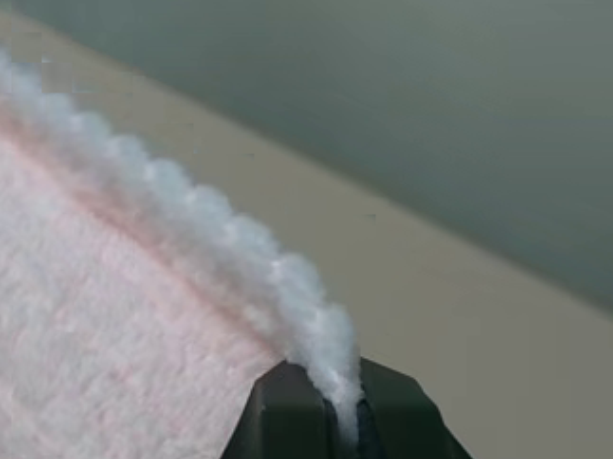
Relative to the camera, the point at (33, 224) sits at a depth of 11.0 centimetres.
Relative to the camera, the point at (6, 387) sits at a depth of 11.1 centimetres.
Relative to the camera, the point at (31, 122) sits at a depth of 11.4 centimetres.
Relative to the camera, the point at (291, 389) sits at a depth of 8.1 centimetres.
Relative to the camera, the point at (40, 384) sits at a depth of 10.7 centimetres.
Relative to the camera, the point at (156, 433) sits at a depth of 9.7 centimetres.
